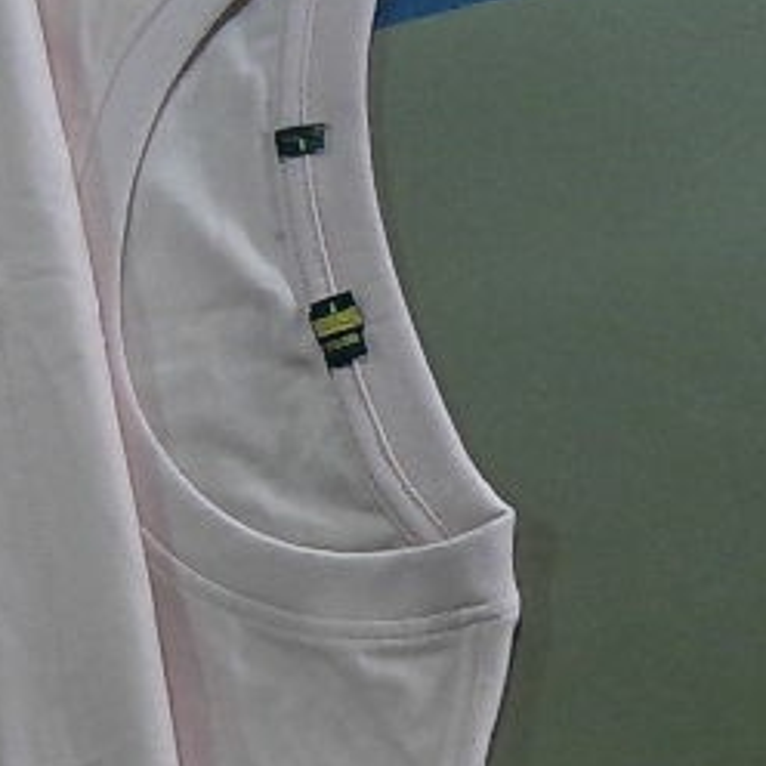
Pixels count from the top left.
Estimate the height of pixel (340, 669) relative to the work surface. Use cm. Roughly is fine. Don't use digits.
zero centimetres
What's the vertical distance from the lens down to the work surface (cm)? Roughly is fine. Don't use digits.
thirty-two centimetres
